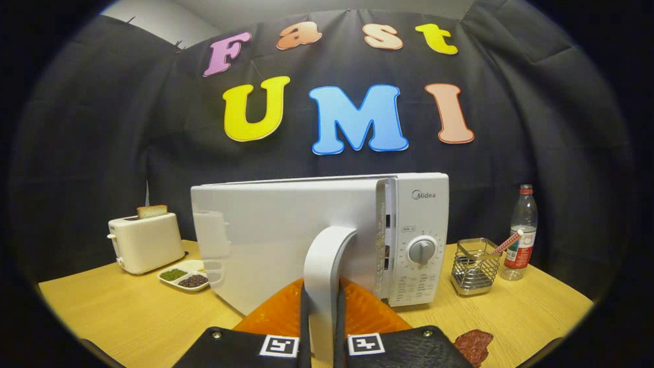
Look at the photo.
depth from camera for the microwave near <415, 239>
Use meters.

0.260 meters

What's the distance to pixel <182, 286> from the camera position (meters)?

0.324 meters

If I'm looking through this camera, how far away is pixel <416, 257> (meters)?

0.260 meters

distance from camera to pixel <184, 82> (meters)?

0.830 meters

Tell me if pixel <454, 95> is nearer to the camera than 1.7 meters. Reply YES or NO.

YES

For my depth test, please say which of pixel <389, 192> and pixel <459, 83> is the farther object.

pixel <459, 83>

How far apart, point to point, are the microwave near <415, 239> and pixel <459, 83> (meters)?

0.860 meters

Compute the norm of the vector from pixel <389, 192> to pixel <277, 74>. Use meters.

0.807 meters

